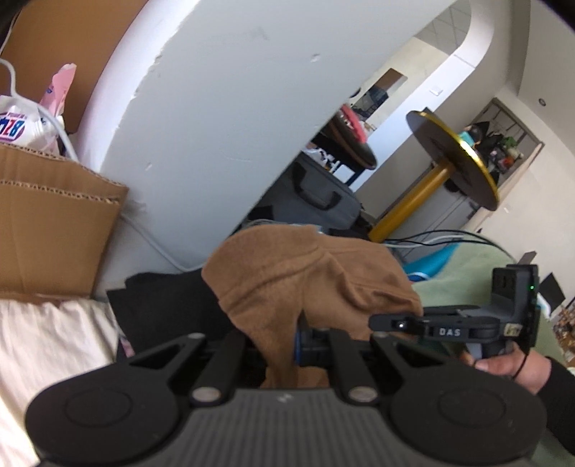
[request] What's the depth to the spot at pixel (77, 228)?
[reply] roughly 191 millimetres
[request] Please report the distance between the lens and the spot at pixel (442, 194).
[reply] roughly 2047 millimetres
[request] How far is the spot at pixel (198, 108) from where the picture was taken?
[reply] roughly 215 millimetres
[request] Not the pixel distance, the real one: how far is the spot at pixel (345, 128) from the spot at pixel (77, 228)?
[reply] roughly 482 millimetres
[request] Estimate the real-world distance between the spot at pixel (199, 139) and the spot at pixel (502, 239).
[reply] roughly 2428 millimetres
